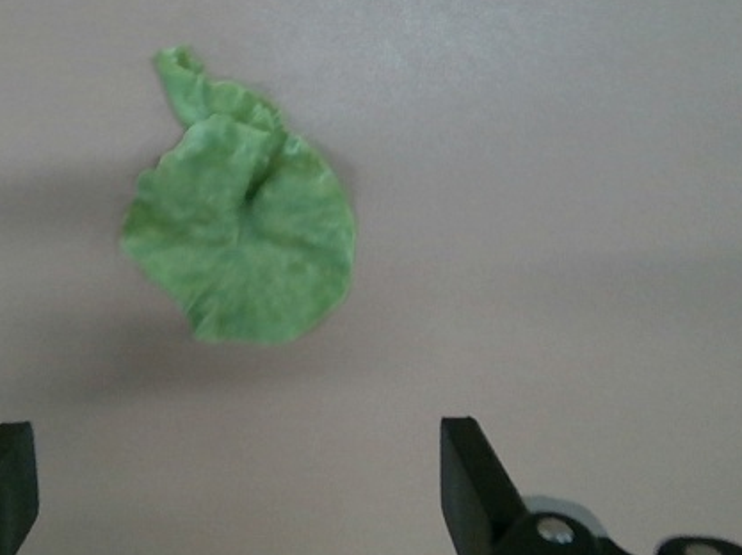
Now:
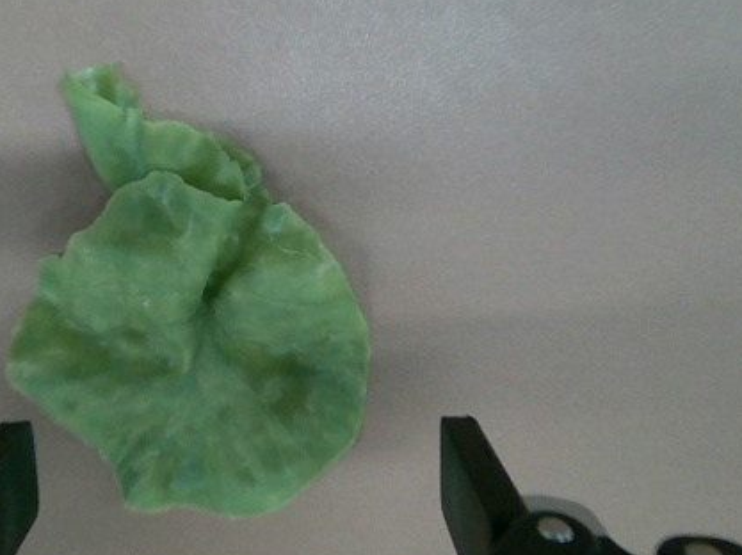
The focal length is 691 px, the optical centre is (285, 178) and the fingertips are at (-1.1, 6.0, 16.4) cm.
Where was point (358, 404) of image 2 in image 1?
[348, 271]
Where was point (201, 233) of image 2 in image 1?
[245, 153]
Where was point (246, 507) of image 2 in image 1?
[274, 337]
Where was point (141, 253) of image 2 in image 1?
[206, 166]
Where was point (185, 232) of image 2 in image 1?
[234, 152]
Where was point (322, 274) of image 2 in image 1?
[323, 180]
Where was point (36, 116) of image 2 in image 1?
[136, 80]
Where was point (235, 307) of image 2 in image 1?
[266, 203]
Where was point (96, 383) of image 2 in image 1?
[176, 252]
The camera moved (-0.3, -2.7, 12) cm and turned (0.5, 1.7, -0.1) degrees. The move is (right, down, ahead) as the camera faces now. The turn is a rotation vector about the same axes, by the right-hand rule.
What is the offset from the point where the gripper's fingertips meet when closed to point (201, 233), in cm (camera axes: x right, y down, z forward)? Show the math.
Same point in image 1: (245, 153)
Lens distortion: small
Without the rotation = (245, 153) rotated by (-0.5, -1.7, 0.1) degrees = (224, 159)
Parallax in y = 159 - 233 = -74 px
Pixels from centre = 159 - 178 = -19 px
Depth = (focal length * move down - pixels from centre * move ahead) / parallax = (691 * (-2.7) - (-19) * 12) / (-74) = (-1865.7 - (-228)) / (-74) = -1637.7 / (-74) = 22.1 cm
Right of the camera = (x - centre x) * depth / focal length = (201 - 285) * 22.1 / 691 = -2.7 cm
Down from the camera = (y - centre y) * depth / focal length = (233 - 178) * 22.1 / 691 = 1.8 cm
From the fingertips = (right, down, depth) - fingertips = (-2.7, 1.8, 22.1) - (-1.1, 6.0, 16.4) = (-1.6, -4.2, 5.7) cm
Between the fingers? no
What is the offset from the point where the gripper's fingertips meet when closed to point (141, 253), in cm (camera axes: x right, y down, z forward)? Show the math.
Same point in image 1: (206, 166)
Lens distortion: small
Without the rotation = (206, 166) rotated by (-0.5, -1.7, 0.1) degrees = (185, 172)
Parallax in y = 172 - 253 = -81 px
Pixels from centre = 172 - 178 = -6 px
Depth = (focal length * move down - pixels from centre * move ahead) / parallax = (691 * (-2.7) - (-6) * 12) / (-81) = (-1865.7 - (-72)) / (-81) = -1793.7 / (-81) = 22.1 cm
Right of the camera = (x - centre x) * depth / focal length = (141 - 285) * 22.1 / 691 = -4.6 cm
Down from the camera = (y - centre y) * depth / focal length = (253 - 178) * 22.1 / 691 = 2.4 cm
From the fingertips = (right, down, depth) - fingertips = (-4.6, 2.4, 22.1) - (-1.1, 6.0, 16.4) = (-3.5, -3.6, 5.7) cm
Between the fingers? no
